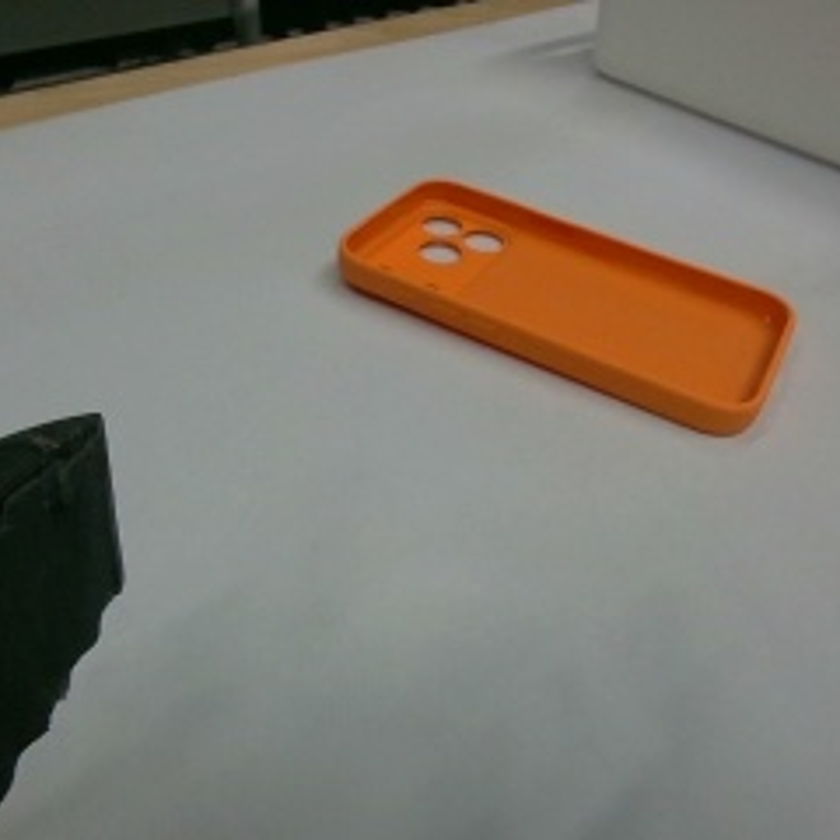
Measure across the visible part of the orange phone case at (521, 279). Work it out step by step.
Physical size ≈ 15.5 cm
Endpoints: (368, 221), (770, 375)
Size in pixels = sqrt((770 - 368)^2 + (375 - 221)^2) = 430 px
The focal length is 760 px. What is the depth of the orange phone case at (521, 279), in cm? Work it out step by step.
Distance = focal length * physical size / size in pixels = 760 * 15.5 / 430 = 27.4 cm
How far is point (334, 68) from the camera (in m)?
0.445
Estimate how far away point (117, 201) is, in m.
0.316
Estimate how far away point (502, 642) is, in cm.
17.6
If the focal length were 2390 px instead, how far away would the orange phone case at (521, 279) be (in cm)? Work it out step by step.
Distance = focal length * physical size / size in pixels = 2390 * 15.5 / 430 = 86.2 cm
